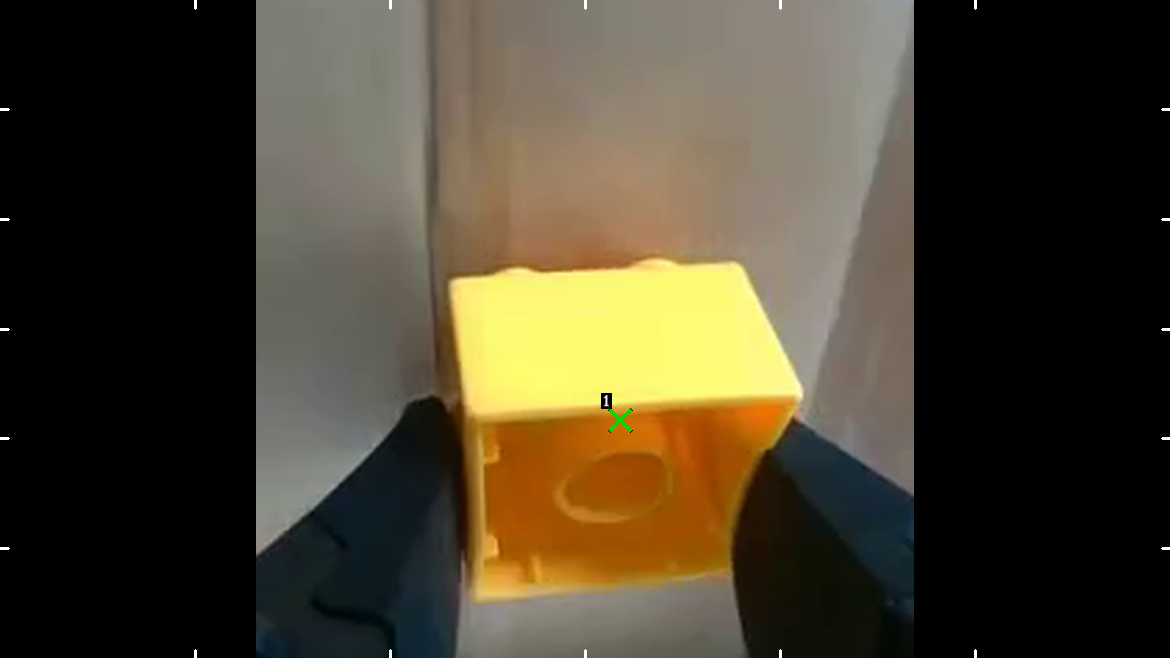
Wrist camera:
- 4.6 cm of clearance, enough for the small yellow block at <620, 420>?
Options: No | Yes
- Yes
